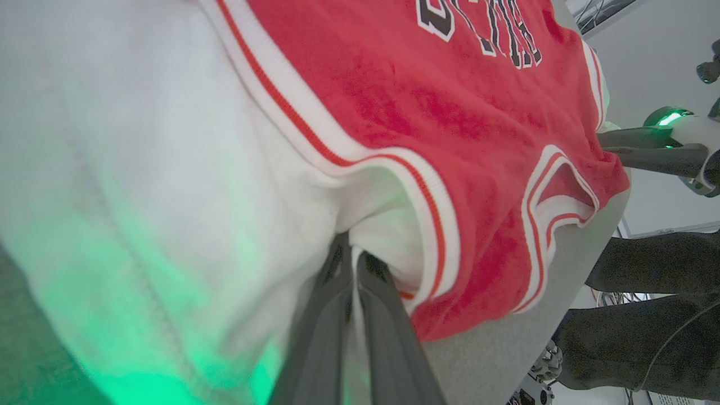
Operator: From the camera, how far is the spot at (463, 352) in cm? A rough figure will do.
Robot: 13 cm
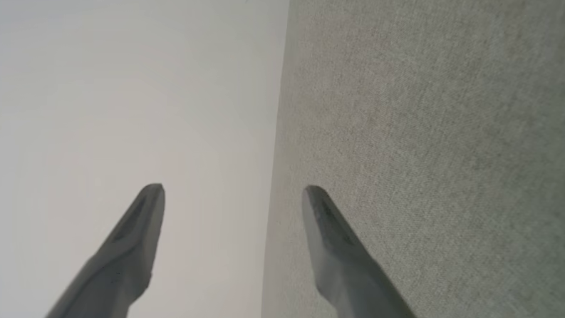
Operator: From the camera, how far is the spot at (467, 156) in cm? A rough figure will do.
Robot: 15 cm
